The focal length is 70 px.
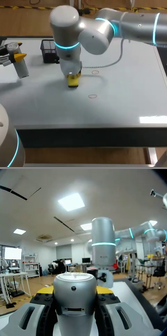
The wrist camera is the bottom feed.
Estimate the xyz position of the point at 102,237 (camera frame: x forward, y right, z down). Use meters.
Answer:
(0.255, 0.069, -0.054)

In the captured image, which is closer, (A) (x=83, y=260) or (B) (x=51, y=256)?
(A) (x=83, y=260)

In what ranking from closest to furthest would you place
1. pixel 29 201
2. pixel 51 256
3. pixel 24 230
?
1. pixel 29 201
2. pixel 24 230
3. pixel 51 256

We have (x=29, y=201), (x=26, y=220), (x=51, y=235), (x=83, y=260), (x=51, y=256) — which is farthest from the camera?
(x=51, y=256)

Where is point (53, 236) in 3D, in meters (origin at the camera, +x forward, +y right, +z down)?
(4.164, -1.794, -1.003)

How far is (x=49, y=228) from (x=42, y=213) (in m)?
1.187

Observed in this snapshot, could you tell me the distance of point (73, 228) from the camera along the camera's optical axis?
3.517 meters

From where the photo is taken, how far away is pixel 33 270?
3.987m

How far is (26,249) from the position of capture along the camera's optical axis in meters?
3.824

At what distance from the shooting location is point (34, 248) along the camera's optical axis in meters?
4.365

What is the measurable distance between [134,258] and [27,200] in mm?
3567

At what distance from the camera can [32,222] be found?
2273mm

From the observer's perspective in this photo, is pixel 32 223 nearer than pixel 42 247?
Yes

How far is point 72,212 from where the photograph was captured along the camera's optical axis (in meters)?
2.281

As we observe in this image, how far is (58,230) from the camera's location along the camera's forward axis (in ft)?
11.628

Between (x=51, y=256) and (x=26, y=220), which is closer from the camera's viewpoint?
(x=26, y=220)

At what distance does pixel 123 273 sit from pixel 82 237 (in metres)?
3.427

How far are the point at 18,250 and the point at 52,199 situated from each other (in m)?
1.821

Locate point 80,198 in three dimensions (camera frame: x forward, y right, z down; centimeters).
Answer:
(154.7, -3.0, -142.8)

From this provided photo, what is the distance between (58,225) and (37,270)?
11.250 ft

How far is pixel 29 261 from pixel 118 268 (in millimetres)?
5874

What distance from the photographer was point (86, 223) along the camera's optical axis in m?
3.152

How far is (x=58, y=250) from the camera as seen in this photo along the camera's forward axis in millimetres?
5711
